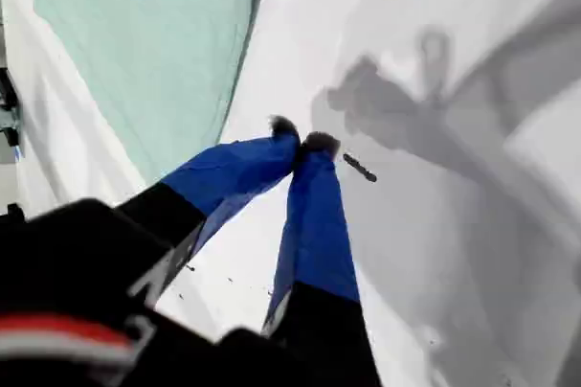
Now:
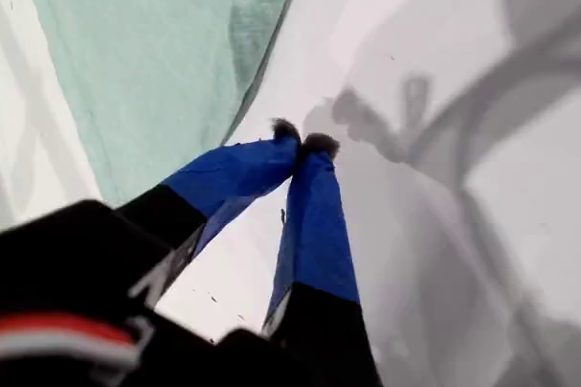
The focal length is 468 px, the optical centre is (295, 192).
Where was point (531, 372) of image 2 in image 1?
out of view
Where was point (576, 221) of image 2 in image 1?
out of view
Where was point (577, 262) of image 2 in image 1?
out of view
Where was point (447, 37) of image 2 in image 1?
out of view
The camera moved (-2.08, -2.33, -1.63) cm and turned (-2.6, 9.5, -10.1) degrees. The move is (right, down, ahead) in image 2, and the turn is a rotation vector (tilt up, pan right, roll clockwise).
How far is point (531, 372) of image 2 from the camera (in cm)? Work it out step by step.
In image 1: out of view, so can't triangulate
Depth ≈ 16.7 cm
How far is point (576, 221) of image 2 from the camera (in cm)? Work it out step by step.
In image 1: out of view, so can't triangulate
Depth ≈ 15.0 cm
